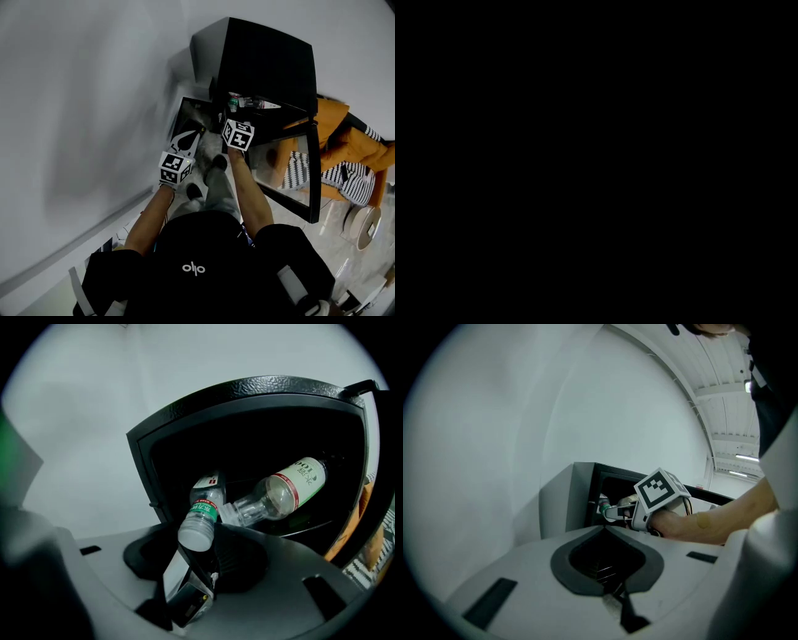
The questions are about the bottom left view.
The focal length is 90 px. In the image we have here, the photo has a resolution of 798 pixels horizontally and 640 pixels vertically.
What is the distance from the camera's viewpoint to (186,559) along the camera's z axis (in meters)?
0.169

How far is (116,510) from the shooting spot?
319 mm

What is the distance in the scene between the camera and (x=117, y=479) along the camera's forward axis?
34.9 centimetres

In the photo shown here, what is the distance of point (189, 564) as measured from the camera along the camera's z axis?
176 millimetres

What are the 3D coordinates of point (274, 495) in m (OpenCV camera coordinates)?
(0.099, 0.021, 0.100)

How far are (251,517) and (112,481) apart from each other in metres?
0.499

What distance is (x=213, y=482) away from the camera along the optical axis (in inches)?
5.53

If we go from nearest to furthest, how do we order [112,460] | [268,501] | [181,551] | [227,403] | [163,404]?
[227,403] < [268,501] < [181,551] < [112,460] < [163,404]

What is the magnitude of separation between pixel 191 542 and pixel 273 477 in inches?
5.32

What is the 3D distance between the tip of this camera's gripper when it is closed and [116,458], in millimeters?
472

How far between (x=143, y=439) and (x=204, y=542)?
0.464ft

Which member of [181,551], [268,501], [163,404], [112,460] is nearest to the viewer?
[268,501]

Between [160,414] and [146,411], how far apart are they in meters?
0.456

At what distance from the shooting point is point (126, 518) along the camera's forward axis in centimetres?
35.5

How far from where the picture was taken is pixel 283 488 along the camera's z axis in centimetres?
9.3

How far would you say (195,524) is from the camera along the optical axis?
0.096 meters

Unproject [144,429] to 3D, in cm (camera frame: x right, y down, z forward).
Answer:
(-6.5, -6.0, 9.6)

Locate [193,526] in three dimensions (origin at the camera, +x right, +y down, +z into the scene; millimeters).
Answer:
(-5, 51, 95)

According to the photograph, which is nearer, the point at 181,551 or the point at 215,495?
the point at 215,495

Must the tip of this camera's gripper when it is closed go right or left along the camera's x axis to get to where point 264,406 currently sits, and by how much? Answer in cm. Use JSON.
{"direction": "right", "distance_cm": 6.4}

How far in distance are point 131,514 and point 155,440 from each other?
1.472 ft

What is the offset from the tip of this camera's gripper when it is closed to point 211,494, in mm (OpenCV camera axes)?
(26, -32, 22)

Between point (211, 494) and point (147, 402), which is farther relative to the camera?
point (147, 402)

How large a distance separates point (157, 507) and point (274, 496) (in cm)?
16.1

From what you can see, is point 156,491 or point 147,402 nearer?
point 156,491

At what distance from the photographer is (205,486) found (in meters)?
0.135

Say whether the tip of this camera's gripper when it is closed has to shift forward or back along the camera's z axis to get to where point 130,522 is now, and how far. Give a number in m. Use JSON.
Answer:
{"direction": "forward", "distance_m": 0.259}
